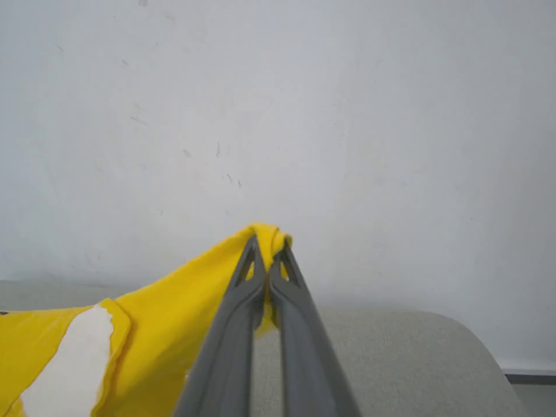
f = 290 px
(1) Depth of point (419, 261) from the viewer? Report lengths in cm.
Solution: Depth: 60.5 centimetres.
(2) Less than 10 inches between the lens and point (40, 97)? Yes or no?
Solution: no
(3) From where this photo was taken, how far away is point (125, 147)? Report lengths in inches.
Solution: Point (125, 147) sits about 21.7 inches away.
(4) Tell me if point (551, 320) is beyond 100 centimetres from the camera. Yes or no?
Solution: no
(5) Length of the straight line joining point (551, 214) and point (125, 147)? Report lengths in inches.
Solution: ~32.3 inches
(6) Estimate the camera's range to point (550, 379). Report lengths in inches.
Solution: It's roughly 27.0 inches from the lens.
